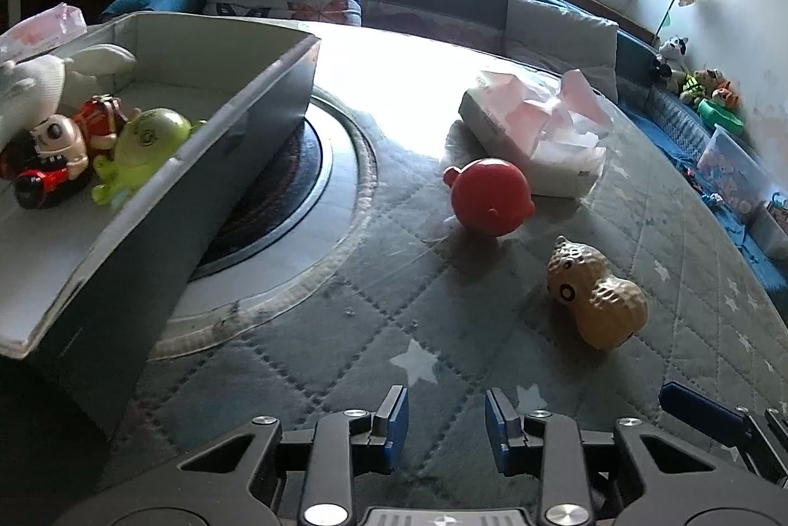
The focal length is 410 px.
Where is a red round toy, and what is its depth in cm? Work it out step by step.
Position in the image: (489, 197)
Endpoints: (452, 209), (529, 185)
Size in the image = sqrt((529 - 452)**2 + (209 - 185)**2) = 81 px
Actual size ~ 4.9 cm
Distance from the camera = focal length * actual size / size in the image = 410 * 4.9 / 81 = 24.8 cm
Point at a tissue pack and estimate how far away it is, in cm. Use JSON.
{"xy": [534, 128], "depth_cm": 28.2}
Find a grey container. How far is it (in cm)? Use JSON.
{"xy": [244, 100], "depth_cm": 16.4}
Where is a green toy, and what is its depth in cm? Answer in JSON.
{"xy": [146, 144], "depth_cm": 15.4}
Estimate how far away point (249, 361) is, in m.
0.163
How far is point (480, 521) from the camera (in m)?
0.060
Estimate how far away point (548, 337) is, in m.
0.229
